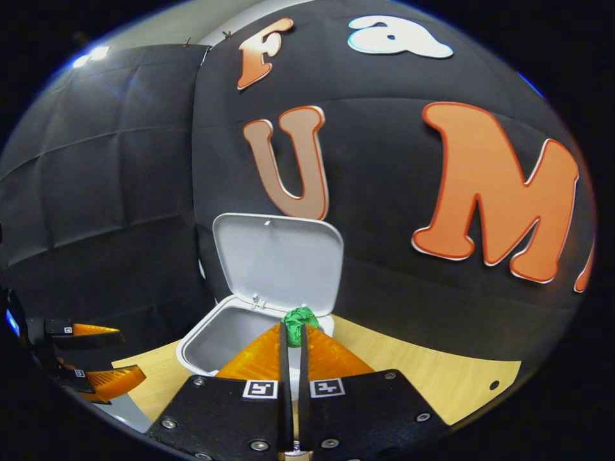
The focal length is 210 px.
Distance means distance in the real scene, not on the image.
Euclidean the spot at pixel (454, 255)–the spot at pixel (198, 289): 112.5 centimetres.
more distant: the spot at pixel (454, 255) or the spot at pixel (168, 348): The spot at pixel (168, 348).
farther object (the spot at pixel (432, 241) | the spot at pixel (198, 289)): The spot at pixel (198, 289).
